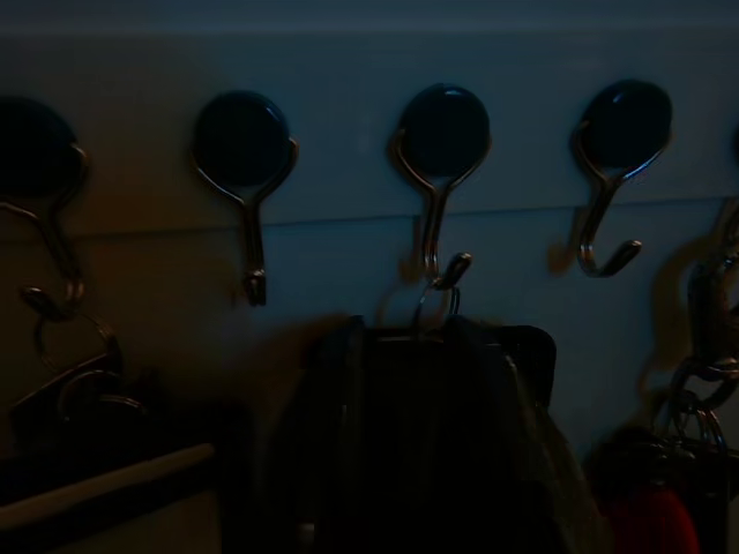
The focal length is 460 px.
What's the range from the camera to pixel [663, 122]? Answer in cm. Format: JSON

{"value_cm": 10.5}

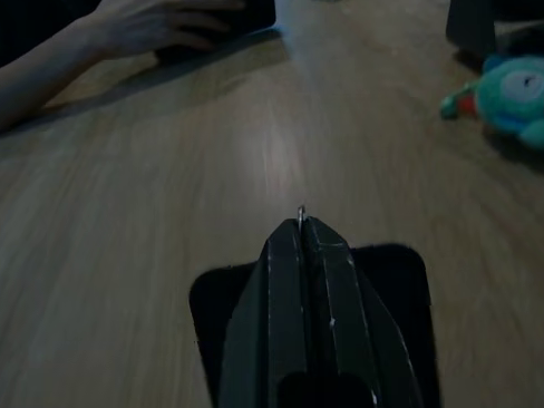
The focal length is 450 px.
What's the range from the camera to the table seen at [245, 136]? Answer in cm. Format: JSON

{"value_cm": 35.0}

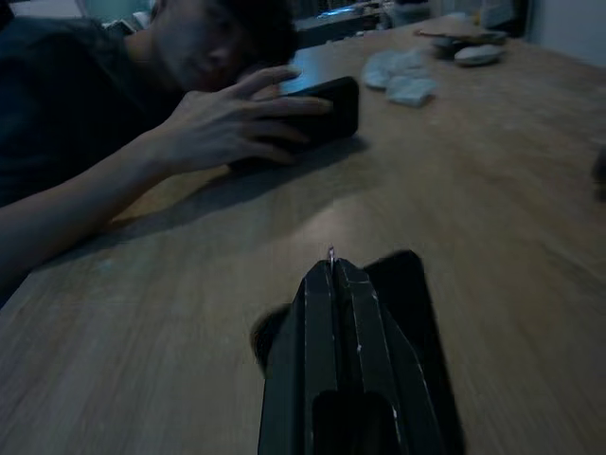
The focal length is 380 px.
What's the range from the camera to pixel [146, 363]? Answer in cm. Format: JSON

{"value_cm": 23.4}

